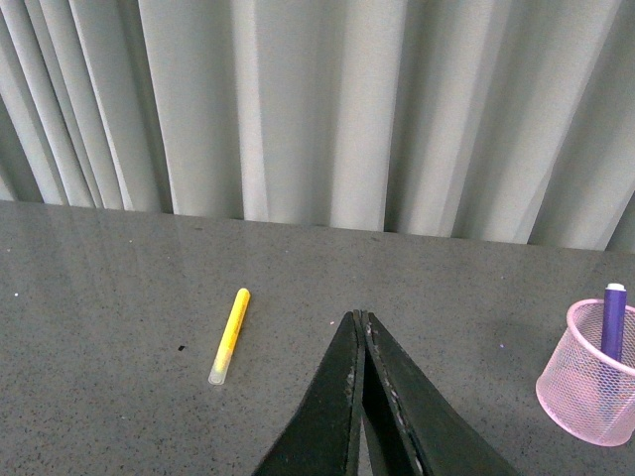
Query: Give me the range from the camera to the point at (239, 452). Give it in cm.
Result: About 32.2 cm.
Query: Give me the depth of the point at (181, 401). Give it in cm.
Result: About 36.1 cm.
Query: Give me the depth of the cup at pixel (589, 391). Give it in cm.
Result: About 32.6 cm.
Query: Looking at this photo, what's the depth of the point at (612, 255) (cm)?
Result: About 62.2 cm.
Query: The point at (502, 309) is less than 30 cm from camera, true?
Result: No.
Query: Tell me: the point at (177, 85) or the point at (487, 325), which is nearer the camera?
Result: The point at (487, 325).
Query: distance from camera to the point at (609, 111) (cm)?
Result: About 54.2 cm.
